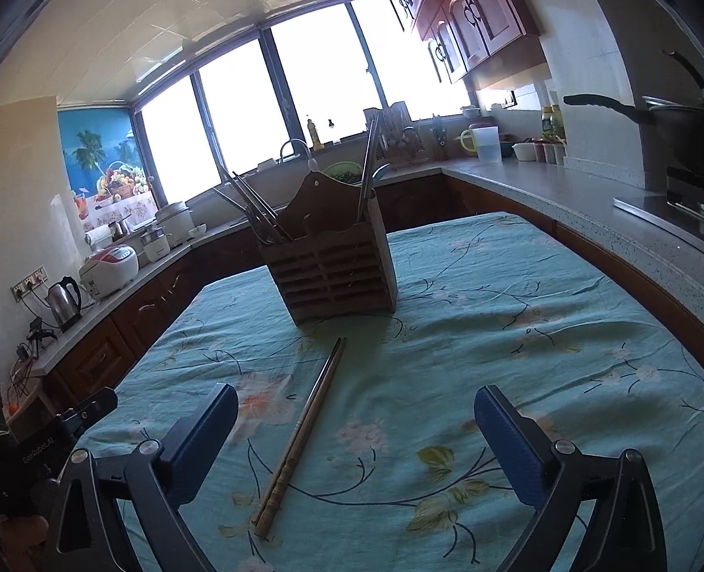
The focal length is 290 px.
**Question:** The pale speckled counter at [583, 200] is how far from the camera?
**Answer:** ~368 mm.

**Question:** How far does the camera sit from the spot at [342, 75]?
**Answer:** ~1733 mm.

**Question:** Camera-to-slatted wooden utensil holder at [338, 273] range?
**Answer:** ~335 mm.

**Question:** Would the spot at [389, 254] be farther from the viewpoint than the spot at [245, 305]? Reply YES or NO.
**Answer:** NO.

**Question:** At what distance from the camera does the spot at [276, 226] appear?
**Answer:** ~360 mm.

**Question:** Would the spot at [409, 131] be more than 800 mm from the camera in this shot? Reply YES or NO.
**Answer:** YES.

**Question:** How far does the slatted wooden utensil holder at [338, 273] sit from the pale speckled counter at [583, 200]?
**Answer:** ~440 mm.

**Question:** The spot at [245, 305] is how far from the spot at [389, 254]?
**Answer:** ~285 mm.

